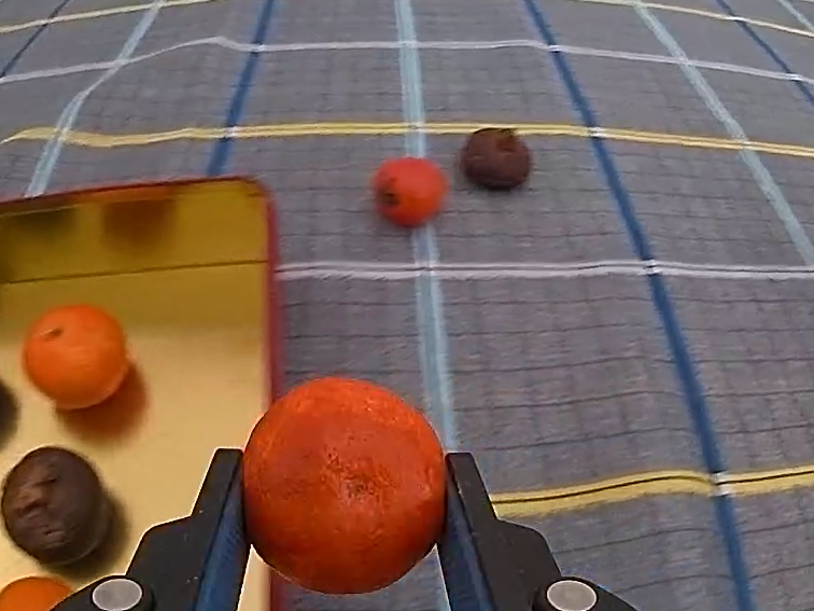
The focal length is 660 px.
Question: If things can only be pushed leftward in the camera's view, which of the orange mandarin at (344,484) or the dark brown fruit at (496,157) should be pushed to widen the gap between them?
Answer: the orange mandarin

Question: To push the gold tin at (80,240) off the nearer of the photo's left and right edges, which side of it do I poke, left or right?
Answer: right

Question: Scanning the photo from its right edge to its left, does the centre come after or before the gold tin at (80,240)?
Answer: before

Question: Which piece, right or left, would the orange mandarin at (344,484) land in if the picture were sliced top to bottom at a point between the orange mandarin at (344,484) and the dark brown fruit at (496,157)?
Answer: left

